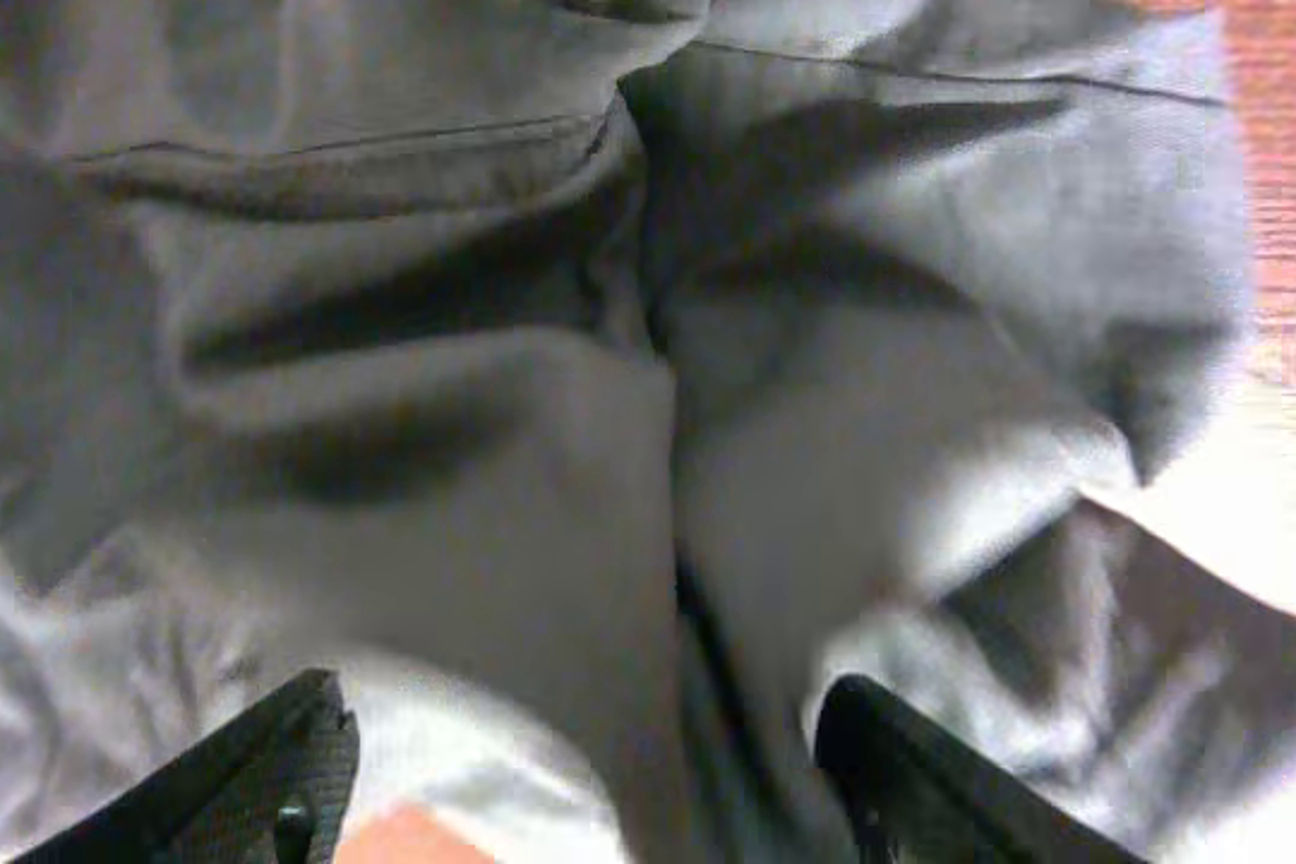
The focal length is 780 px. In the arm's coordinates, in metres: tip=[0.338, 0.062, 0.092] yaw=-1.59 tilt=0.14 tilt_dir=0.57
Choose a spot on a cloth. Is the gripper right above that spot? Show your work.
Cloth: pixel (572, 346)
Going straight down, the gripper lands at: (616, 450)
Offset right in the picture: about -0.010 m
Offset up in the picture: about 0.027 m
Picture right, in the arm's axes = (cos(yaw), sin(yaw)) = (cos(-1.59), sin(-1.59)) = (-0.019, -1.000)
Picture up, in the arm's axes = (-sin(yaw), cos(yaw)) = (1.000, -0.019)
Move = offset right * picture right + offset up * picture up = -0.010 * (-0.019, -1.000) + 0.027 * (1.000, -0.019) = (0.027, 0.009) m
Goal = tip + move = (0.338, 0.062) + (0.027, 0.009) = (0.365, 0.071) m
Length of the move = sqrt(0.027^2 + 0.009^2) = 0.028 m
Lined up (within 0.02 m)? 0.028 >= 0.02, so no
